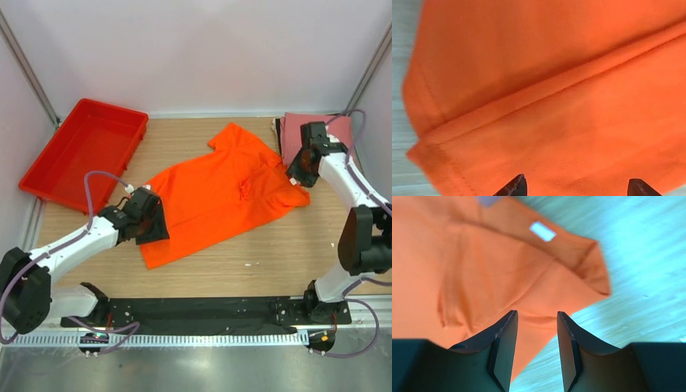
### whats the distance gripper tips -> the folded hem at <594, 102>
Tell me briefly.
0.058 meters, roughly.

